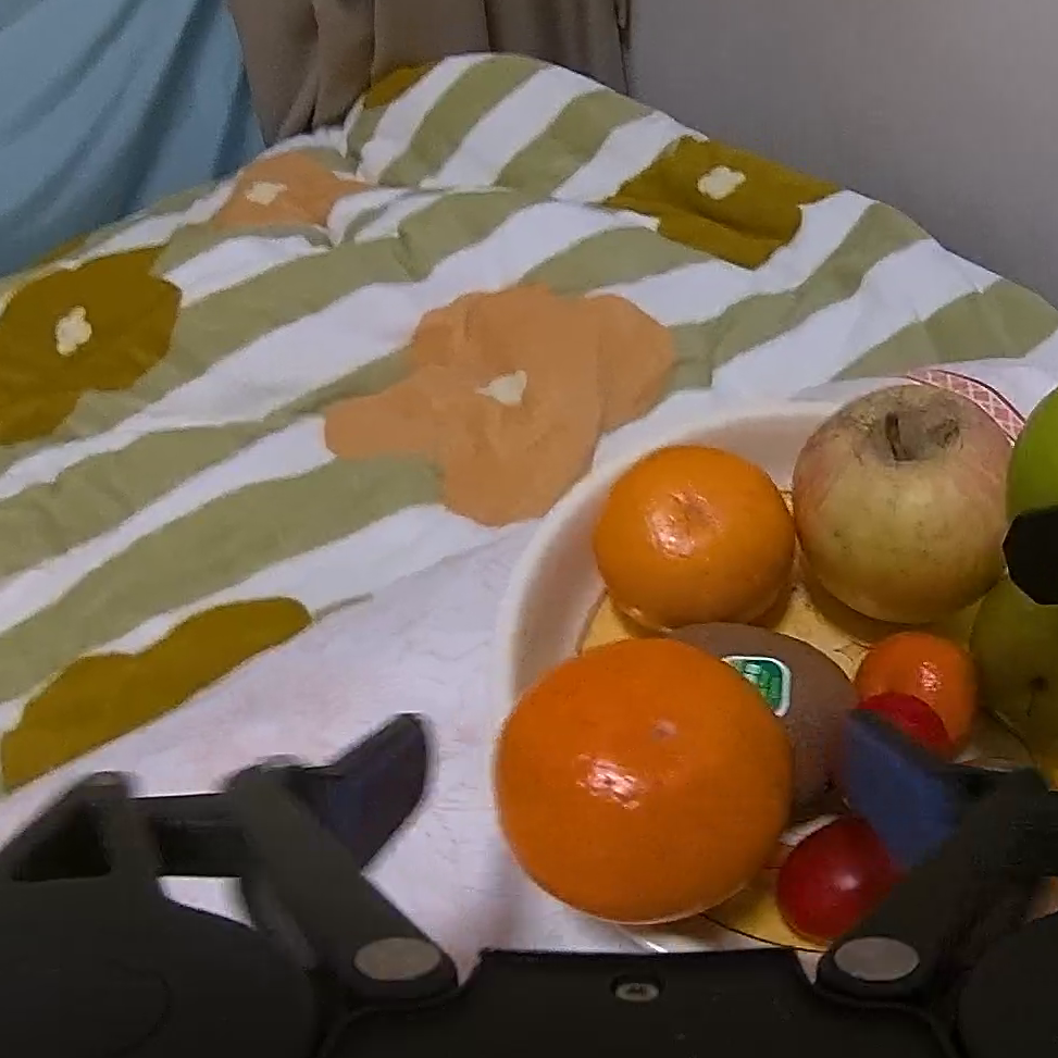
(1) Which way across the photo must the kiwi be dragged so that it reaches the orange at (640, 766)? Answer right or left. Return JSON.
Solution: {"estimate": "left"}
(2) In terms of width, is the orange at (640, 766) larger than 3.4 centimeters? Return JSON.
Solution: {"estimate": true}
